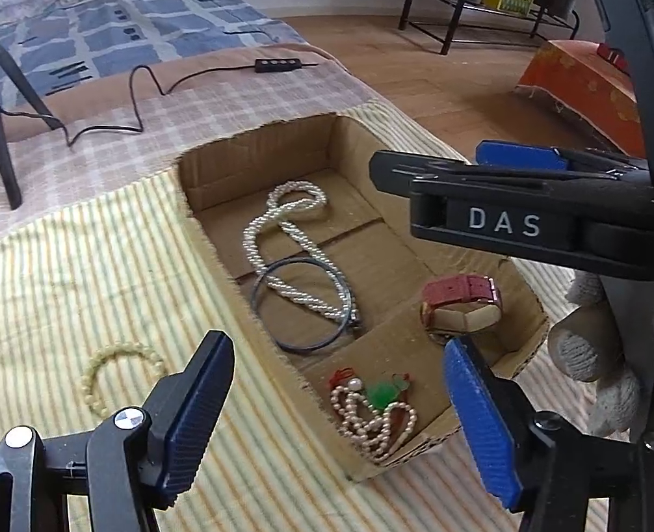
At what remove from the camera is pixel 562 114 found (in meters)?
1.361

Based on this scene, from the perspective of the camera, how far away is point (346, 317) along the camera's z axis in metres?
0.274

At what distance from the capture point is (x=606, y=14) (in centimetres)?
7.4

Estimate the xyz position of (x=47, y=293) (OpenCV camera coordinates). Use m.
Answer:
(-0.216, 0.025, 0.255)

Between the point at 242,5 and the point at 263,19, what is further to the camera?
the point at 242,5

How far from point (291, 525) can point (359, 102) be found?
1.553ft

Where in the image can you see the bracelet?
[119,371]

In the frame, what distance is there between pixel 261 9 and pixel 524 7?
1.462 m

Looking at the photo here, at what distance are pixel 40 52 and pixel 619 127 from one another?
1771 mm

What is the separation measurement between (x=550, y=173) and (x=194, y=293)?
243 millimetres

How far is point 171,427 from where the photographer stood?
76 millimetres

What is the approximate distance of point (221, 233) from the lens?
1.025 ft

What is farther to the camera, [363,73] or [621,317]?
[363,73]

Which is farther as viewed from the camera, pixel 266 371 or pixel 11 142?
pixel 11 142

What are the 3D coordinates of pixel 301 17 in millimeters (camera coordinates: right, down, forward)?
(-127, -1158, 1620)

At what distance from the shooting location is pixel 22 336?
0.753 ft

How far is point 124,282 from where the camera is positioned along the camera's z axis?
0.275 metres

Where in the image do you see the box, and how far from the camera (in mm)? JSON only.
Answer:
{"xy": [519, 282], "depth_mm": 261}

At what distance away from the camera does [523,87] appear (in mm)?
1414
